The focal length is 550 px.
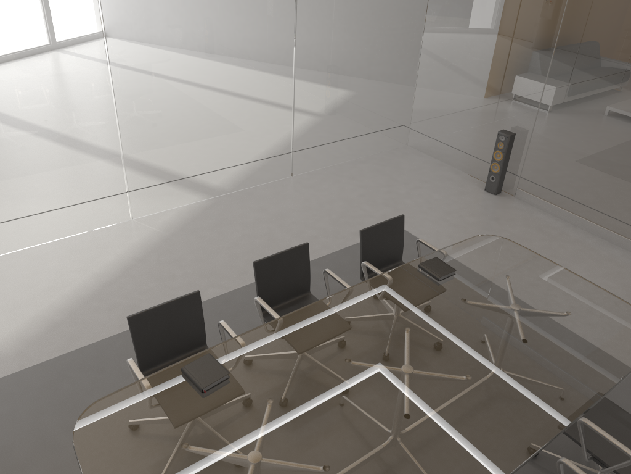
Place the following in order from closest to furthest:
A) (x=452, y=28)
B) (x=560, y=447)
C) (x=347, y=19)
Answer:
(x=560, y=447) < (x=347, y=19) < (x=452, y=28)

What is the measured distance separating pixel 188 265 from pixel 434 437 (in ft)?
9.43

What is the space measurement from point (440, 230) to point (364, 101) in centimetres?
197

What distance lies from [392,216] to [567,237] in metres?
1.73

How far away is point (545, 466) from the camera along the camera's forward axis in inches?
124

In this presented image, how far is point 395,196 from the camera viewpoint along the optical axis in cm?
598

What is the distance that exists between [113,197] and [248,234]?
4.24 feet

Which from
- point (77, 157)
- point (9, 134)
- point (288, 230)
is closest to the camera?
point (9, 134)

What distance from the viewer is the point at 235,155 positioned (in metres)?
5.69

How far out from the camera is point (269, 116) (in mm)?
5726

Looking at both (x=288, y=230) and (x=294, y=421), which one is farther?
(x=288, y=230)

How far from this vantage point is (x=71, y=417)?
10.8 ft

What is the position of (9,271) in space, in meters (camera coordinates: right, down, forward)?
(-2.52, 0.28, 4.51)

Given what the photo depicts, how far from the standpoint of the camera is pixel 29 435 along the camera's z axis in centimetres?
317

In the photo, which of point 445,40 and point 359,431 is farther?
point 445,40

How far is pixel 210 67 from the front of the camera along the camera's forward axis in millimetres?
5079

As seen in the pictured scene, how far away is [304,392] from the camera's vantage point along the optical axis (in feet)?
8.55

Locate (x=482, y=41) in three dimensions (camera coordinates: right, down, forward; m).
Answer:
(1.80, -2.10, 5.89)

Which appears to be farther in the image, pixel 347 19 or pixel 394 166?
pixel 394 166

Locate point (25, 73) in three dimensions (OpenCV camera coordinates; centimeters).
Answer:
(-222, -125, 418)

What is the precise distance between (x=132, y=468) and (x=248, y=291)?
2262 millimetres

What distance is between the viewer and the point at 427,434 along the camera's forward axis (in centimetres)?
243

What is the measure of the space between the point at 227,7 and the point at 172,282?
251 cm
